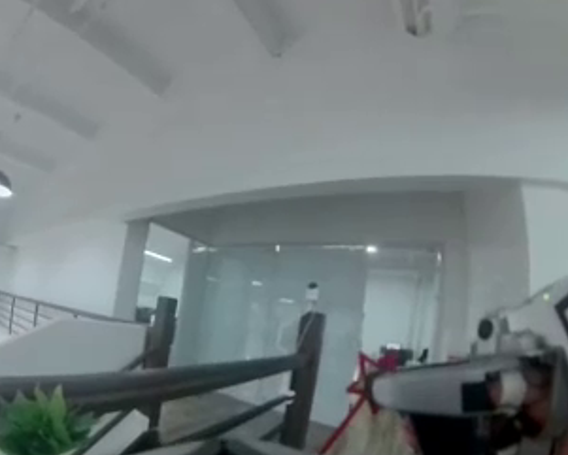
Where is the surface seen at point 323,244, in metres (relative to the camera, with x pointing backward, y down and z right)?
(-4.188, 0.234, 0.566)

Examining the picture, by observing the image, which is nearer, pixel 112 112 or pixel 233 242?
pixel 112 112

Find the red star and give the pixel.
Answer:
(361, 386)

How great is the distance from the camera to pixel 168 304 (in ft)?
7.945

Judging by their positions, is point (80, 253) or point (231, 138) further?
point (80, 253)

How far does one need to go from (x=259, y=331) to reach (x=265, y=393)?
964 millimetres

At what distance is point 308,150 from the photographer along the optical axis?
2.247 metres

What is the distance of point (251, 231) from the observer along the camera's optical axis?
4631mm

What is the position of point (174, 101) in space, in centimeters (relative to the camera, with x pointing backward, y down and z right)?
(-322.9, -156.0, -121.7)

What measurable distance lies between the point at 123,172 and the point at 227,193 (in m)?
1.726

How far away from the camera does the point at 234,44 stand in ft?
9.346

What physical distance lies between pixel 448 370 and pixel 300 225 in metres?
4.184

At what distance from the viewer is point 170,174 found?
2797mm

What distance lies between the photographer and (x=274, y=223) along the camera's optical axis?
451.7cm

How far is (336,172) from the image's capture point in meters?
2.097

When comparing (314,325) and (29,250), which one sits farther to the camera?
(29,250)

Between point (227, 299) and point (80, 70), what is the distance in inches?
154.16

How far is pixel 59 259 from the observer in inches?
148.28
